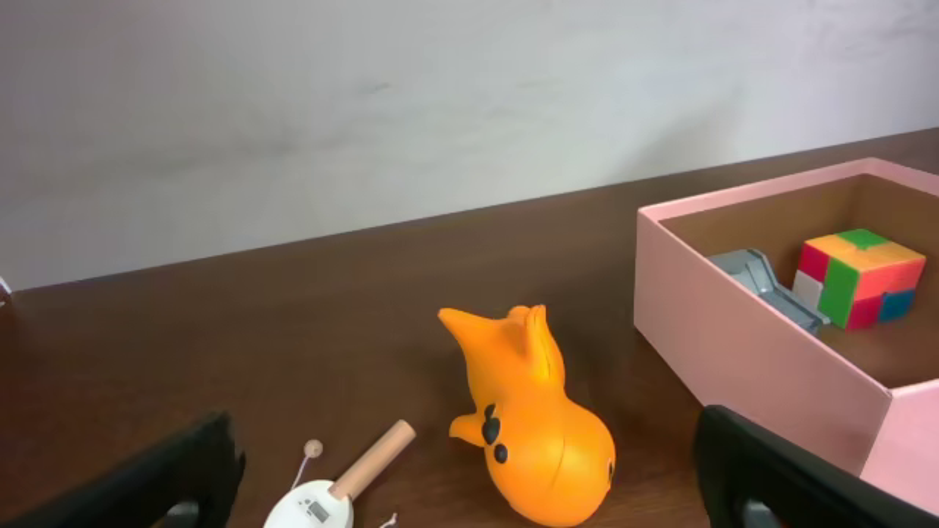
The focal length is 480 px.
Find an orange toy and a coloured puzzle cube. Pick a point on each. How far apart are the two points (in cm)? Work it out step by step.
Orange toy: pixel (543, 437), depth: about 22.4 cm
Coloured puzzle cube: pixel (859, 272), depth: about 31.8 cm
Gap in the image plane: about 24.0 cm
Depth gap = 31.8 - 22.4 = 9.4 cm
Straight-line distance = sqrt(gap in the image plane^2 + depth gap^2) = sqrt(24.0^2 + 9.4^2) = 25.8 cm
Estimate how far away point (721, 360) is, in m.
0.269
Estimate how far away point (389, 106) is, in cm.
56.0
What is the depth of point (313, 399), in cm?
35.8
